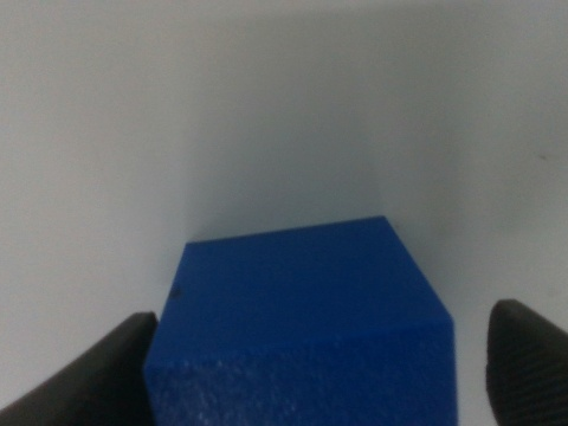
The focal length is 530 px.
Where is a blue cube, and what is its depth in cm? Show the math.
Position in the image: (305, 335)
Edges: (160, 321), (451, 321)
Size in pixels = 451 - 160 = 291 px
Actual size ≈ 5.3 cm
Distance from the camera = focal length × actual size / size in pixels = 530 × 5.3 / 291 = 9.7 cm
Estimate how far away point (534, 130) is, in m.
0.13
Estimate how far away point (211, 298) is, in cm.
10.6
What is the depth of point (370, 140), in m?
0.13
